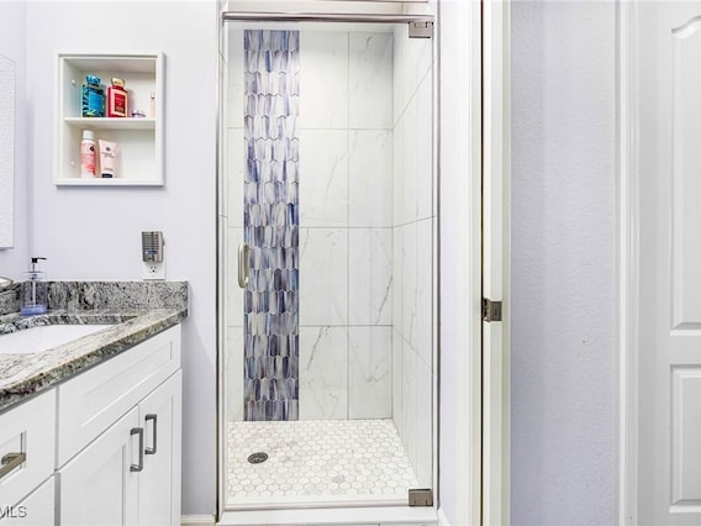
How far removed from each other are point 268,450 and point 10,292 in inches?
52.1

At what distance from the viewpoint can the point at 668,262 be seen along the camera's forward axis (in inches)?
54.0

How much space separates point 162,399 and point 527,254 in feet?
4.10

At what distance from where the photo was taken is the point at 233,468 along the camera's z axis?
5.83 ft

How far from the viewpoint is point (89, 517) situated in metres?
0.85

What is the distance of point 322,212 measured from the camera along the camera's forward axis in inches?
93.7

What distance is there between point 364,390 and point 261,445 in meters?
0.70

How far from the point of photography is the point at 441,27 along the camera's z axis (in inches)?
59.3

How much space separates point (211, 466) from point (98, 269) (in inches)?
34.6

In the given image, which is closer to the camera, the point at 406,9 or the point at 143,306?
the point at 143,306

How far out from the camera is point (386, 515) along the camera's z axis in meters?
1.49

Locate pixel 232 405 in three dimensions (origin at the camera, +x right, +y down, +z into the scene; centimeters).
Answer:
(-71, 86, 231)

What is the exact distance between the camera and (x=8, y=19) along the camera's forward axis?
133 cm

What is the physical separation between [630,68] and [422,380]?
53.0 inches

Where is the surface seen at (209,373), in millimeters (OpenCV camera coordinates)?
(-554, 432, 1491)

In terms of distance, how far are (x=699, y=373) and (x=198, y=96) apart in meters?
2.11

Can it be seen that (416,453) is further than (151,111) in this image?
Yes

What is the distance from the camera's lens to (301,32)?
2320mm

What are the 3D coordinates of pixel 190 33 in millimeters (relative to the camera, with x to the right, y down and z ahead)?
(-620, -886, 1473)

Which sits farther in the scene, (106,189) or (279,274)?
(279,274)

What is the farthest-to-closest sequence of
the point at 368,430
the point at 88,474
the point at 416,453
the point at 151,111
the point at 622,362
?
1. the point at 368,430
2. the point at 416,453
3. the point at 151,111
4. the point at 622,362
5. the point at 88,474

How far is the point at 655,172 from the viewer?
52.8 inches

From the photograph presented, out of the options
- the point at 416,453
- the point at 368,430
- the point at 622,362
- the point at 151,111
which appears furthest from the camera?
the point at 368,430
